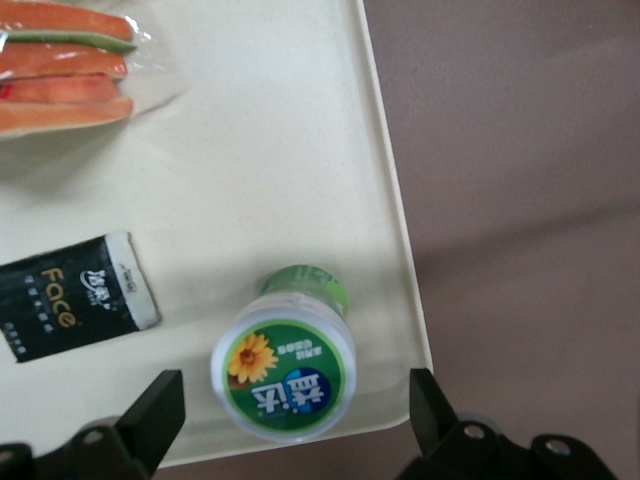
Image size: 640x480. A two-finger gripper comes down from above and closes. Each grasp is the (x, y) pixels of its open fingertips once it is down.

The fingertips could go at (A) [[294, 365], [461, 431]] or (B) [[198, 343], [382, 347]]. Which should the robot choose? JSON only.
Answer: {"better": "B", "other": "finger_hits_object"}

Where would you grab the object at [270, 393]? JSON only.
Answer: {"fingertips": [[205, 322], [375, 368]]}

